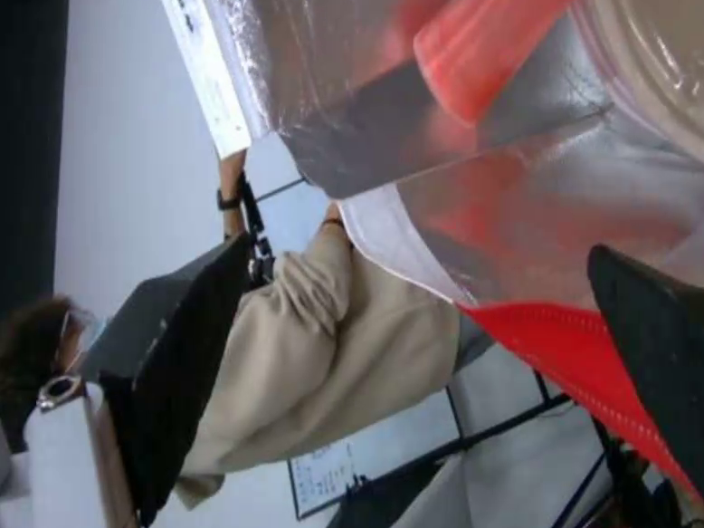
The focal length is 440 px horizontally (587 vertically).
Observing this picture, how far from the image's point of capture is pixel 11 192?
2.974 m

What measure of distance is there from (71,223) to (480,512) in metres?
3.017

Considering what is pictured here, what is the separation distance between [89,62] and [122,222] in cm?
107.1

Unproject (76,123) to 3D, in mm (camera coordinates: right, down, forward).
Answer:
(-2000, -767, 3309)

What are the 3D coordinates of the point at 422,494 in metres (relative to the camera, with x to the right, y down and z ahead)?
(0.225, 0.551, 1.384)

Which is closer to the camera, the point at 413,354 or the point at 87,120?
the point at 413,354

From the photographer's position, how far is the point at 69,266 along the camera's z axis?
307.9 cm

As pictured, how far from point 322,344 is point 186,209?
7.912ft

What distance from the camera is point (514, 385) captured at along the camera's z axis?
2.451 meters

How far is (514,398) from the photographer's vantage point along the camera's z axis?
2424 millimetres

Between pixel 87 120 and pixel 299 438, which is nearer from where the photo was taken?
pixel 299 438

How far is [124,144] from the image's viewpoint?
126.26 inches

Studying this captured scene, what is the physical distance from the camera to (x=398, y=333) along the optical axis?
89.5 centimetres

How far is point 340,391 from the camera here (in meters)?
0.892

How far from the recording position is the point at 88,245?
3.087 meters

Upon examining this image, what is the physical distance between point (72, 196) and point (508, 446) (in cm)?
314.4

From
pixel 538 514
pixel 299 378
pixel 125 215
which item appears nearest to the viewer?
pixel 299 378

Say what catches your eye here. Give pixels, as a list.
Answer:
- red ribbed cup (492, 33)
